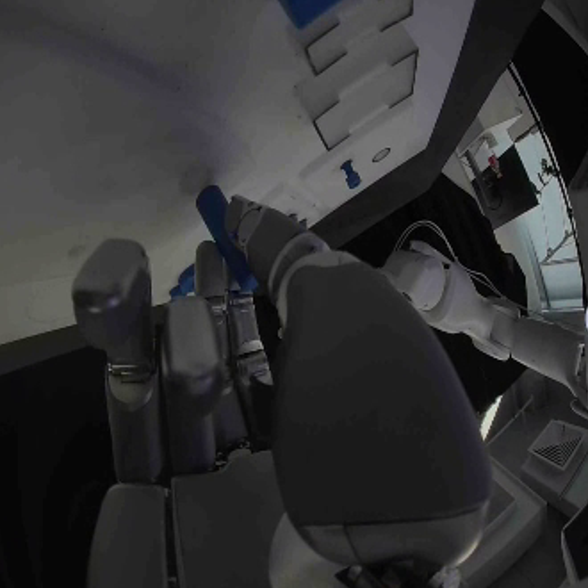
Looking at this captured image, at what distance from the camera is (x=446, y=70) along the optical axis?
0.138 m

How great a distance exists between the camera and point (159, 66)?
6.4cm

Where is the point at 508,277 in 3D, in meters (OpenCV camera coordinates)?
(1.291, -0.095, 1.111)

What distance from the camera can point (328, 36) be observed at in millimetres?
80

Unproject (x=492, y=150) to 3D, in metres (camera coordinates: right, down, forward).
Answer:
(1.280, -0.756, 1.144)

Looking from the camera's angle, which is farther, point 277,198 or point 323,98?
point 277,198

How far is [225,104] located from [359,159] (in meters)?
0.158

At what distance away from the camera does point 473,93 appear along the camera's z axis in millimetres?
191

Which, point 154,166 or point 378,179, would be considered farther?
point 378,179

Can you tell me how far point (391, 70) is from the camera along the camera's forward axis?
10.2 centimetres

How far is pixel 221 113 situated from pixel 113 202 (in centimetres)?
6.5

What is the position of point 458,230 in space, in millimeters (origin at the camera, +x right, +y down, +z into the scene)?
(942, -297, 1177)

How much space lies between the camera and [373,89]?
0.371 feet

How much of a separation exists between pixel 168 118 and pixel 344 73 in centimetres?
8.4

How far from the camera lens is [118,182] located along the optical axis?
0.092 metres

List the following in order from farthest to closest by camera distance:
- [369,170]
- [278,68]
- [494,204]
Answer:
[494,204] → [369,170] → [278,68]

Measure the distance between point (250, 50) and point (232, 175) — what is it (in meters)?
0.074

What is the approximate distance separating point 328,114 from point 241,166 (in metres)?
0.060

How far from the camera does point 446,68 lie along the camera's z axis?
13.6 centimetres

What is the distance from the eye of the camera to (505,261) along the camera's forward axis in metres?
1.133

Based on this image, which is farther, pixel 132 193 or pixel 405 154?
pixel 405 154

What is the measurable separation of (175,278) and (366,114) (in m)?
0.217

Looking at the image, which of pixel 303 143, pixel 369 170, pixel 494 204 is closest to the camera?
pixel 303 143
